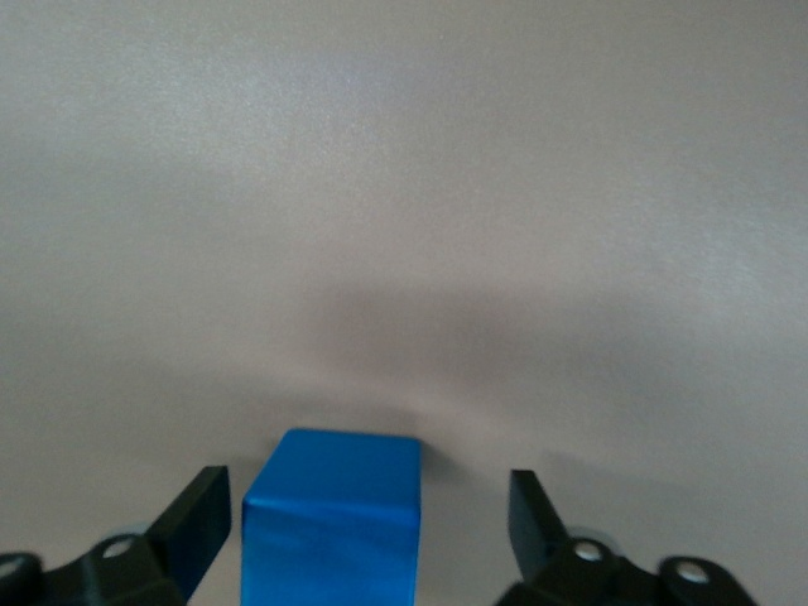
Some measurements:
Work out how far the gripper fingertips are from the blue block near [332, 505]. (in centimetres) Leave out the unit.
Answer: 3.3
